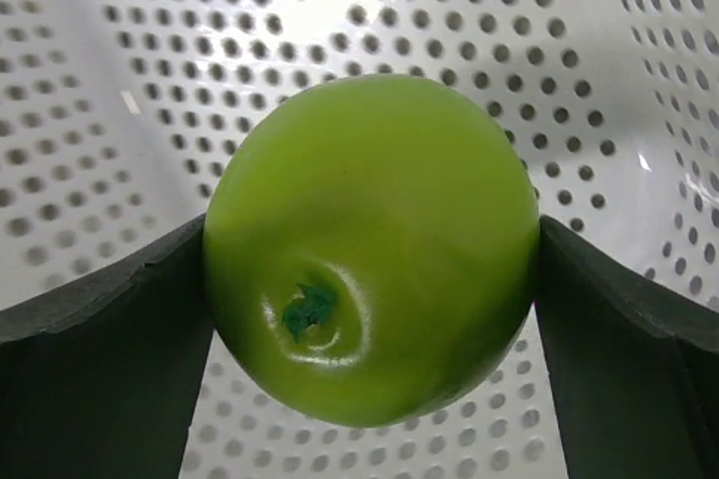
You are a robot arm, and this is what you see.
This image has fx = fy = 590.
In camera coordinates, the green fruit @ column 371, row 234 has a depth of 10.5 cm.
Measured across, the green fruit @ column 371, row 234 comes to 6.9 cm.
